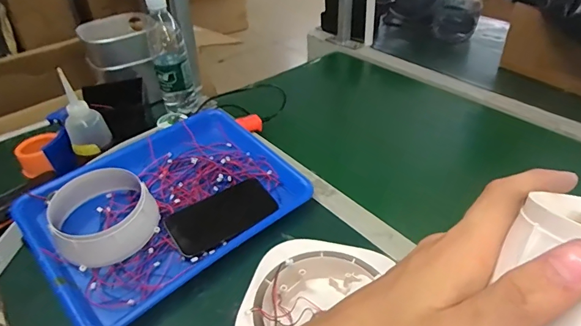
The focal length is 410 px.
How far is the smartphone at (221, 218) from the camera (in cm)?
56.2
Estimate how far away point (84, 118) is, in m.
0.63
